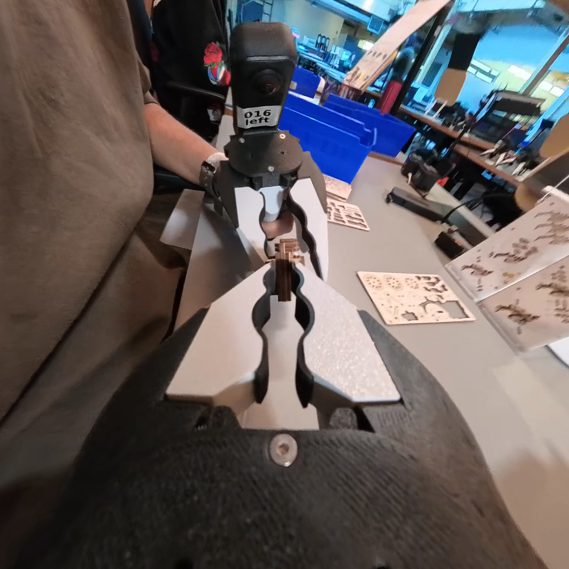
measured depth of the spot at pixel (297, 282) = 122 mm
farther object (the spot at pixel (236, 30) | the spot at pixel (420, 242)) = the spot at pixel (420, 242)
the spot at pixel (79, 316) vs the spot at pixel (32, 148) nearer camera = the spot at pixel (32, 148)
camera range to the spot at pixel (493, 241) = 393 mm
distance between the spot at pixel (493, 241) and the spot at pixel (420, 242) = 112 mm
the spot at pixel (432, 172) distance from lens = 718 mm
